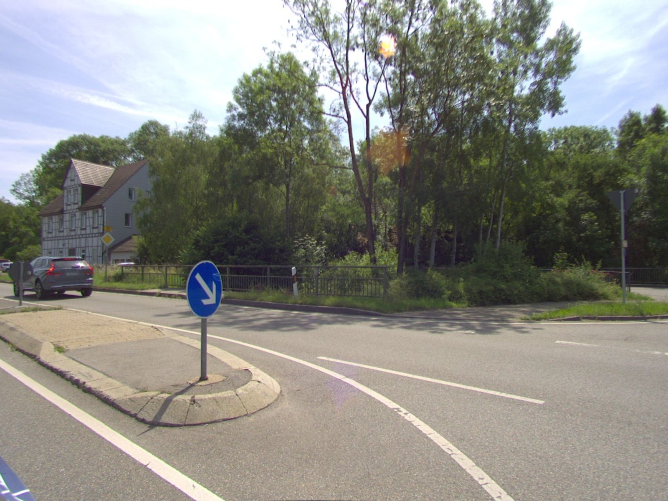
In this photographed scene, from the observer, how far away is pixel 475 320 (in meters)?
10.1

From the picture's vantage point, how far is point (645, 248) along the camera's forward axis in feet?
103

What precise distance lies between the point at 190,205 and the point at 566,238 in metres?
28.1

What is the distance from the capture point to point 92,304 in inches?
548

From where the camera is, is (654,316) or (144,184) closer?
(654,316)

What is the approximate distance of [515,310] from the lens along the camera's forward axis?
12.6 metres

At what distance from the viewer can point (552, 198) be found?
22033 mm

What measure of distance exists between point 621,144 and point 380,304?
40.1 m

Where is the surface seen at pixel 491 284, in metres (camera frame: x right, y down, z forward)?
(5.66, 1.17, 15.30)

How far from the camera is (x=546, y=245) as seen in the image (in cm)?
3096

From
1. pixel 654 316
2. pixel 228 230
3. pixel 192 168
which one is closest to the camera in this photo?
pixel 654 316

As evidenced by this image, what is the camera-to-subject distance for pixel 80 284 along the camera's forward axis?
1471 centimetres

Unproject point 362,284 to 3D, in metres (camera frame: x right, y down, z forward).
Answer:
(1.03, 1.22, 15.59)

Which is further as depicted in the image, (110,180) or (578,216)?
(110,180)

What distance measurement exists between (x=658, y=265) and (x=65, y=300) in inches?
1461

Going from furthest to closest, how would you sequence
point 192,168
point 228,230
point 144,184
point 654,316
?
point 144,184, point 192,168, point 228,230, point 654,316

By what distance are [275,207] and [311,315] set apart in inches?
952

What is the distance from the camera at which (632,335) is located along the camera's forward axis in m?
8.15

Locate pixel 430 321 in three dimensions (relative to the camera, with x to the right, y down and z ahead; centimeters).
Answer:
(228, 163, 997)

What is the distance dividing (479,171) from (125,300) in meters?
18.2

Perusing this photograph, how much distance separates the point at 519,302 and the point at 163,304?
12.5 metres

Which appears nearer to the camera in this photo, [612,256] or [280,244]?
[280,244]

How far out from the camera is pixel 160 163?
35.0 m
